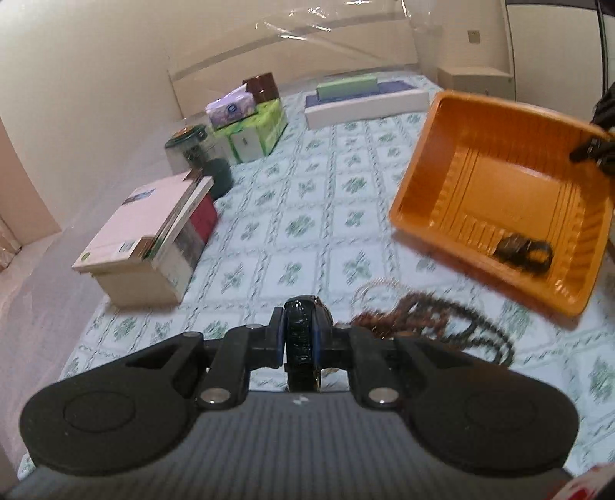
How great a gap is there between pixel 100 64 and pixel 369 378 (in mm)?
1710

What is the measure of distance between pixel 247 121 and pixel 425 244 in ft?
1.849

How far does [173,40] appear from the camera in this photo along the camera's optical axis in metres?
1.399

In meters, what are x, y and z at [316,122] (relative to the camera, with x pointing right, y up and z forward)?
(0.040, 0.326, 0.717)

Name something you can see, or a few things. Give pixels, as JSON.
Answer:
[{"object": "black band", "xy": [300, 334]}]

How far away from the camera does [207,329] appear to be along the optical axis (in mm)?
328

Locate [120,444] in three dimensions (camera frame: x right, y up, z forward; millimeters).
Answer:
(-36, -39, 38)

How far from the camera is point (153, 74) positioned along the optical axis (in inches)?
55.04

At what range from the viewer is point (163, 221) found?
362mm

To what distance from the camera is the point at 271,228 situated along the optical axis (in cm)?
44.7

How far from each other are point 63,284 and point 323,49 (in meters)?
1.628

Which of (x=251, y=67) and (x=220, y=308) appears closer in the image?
(x=220, y=308)

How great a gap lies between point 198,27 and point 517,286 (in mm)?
1994

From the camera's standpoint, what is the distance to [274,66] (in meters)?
1.455

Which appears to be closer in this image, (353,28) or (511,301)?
(511,301)

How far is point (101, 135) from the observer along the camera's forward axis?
1.062 m

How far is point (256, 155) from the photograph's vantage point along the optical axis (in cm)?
68.2

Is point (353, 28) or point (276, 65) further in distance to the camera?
point (276, 65)
